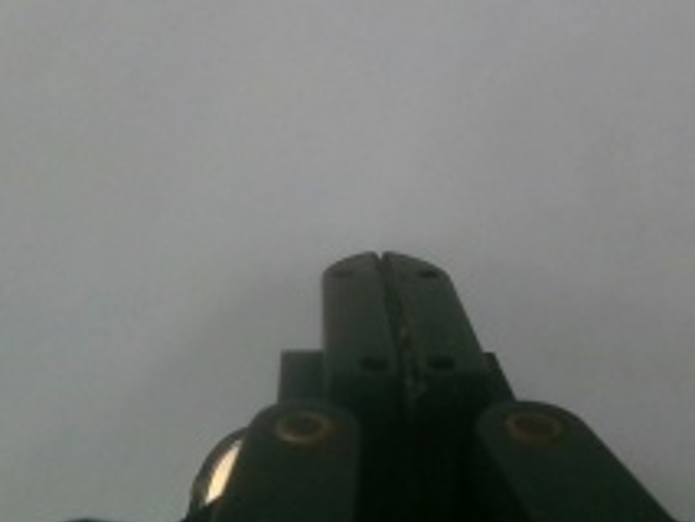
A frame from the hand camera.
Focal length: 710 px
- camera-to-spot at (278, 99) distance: 0.13m
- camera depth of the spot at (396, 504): 0.07m
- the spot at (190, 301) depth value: 0.12m
